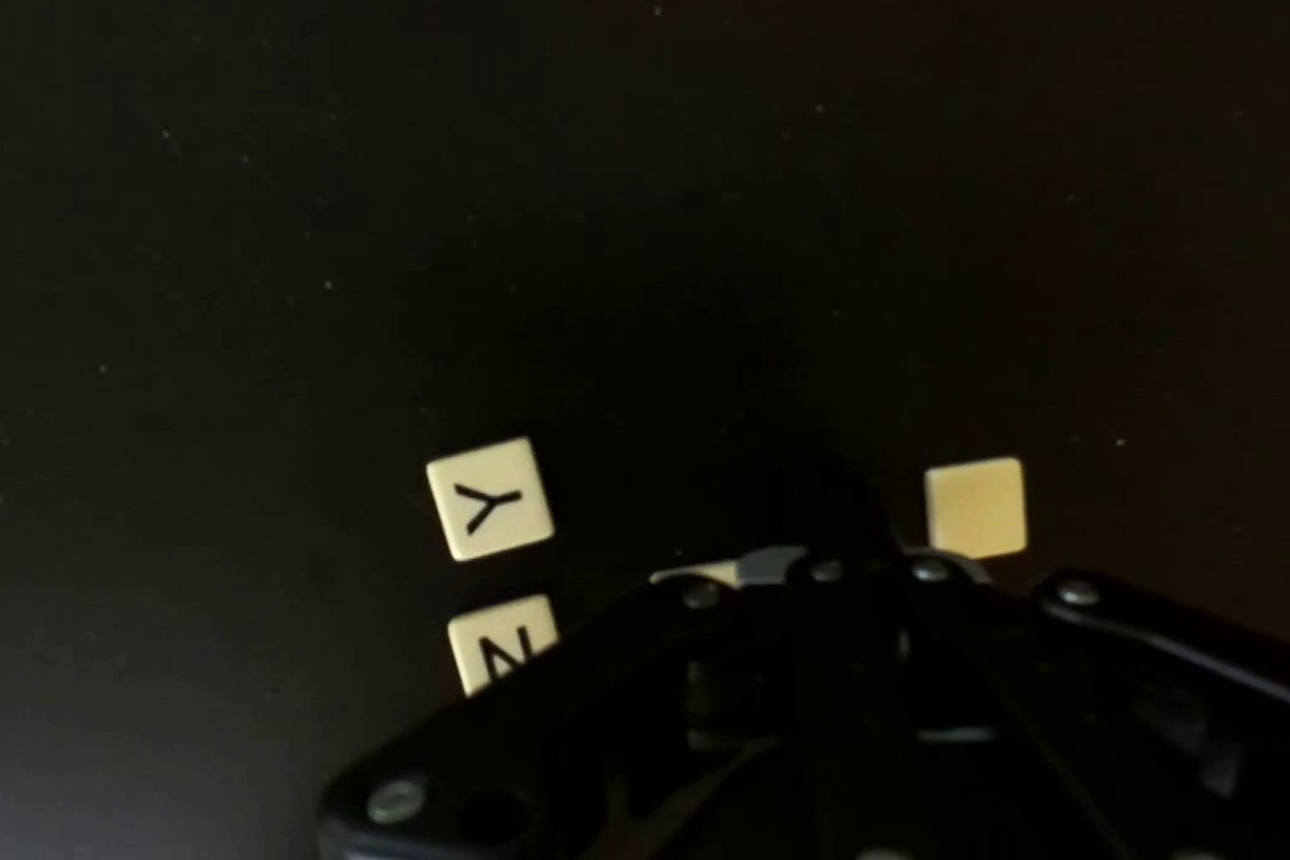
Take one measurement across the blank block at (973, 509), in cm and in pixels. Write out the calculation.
Actual span ≈ 2.1 cm
Opposite edges: (926, 513), (1026, 505)
Span in the image = √((1026 - 926)² + (513 - 505)²) = 100 px
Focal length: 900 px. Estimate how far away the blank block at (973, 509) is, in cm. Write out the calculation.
Distance = focal length · actual span / span in the image = 900 · 2.1 / 100 = 18.9 cm
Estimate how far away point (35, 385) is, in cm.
15.2
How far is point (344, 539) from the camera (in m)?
0.163
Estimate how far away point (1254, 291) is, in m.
0.183
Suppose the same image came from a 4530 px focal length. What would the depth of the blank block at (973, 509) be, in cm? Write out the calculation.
Distance = focal length · actual span / span in the image = 4530 · 2.1 / 100 = 95.1 cm
